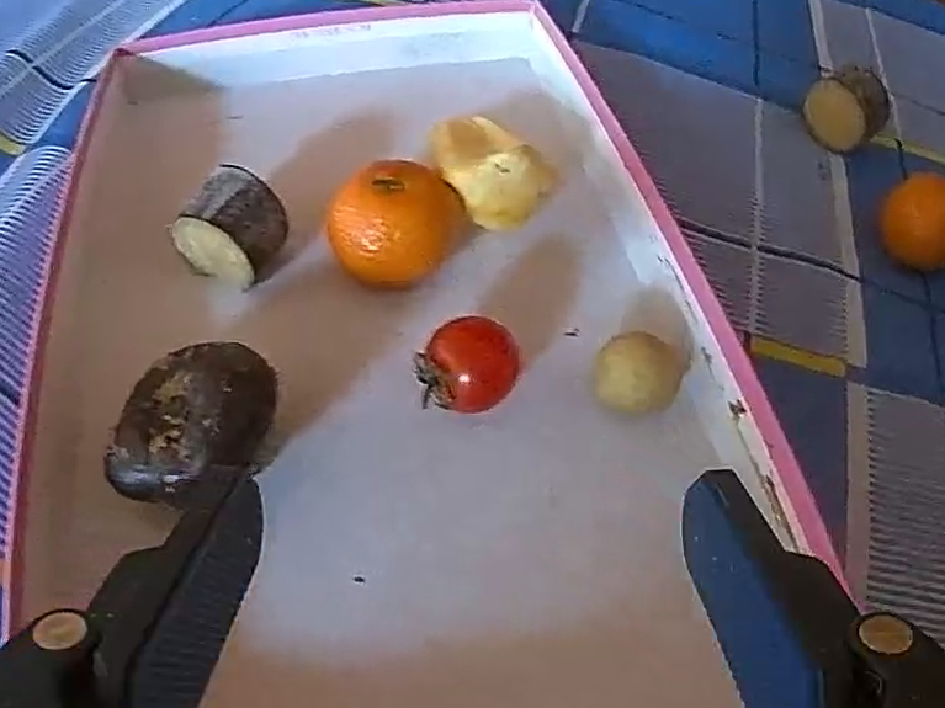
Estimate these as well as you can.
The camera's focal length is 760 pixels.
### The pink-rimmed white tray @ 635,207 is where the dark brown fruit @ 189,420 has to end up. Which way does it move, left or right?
right

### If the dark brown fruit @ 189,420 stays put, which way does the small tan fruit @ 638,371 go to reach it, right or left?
left

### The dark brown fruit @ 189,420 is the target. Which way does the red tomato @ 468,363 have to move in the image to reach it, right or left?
left

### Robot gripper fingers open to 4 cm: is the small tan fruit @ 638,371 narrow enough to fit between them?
yep

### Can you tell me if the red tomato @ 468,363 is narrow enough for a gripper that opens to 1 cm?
nope

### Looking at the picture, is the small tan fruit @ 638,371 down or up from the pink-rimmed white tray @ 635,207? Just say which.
down

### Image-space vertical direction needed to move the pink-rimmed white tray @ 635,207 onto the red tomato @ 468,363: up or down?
down

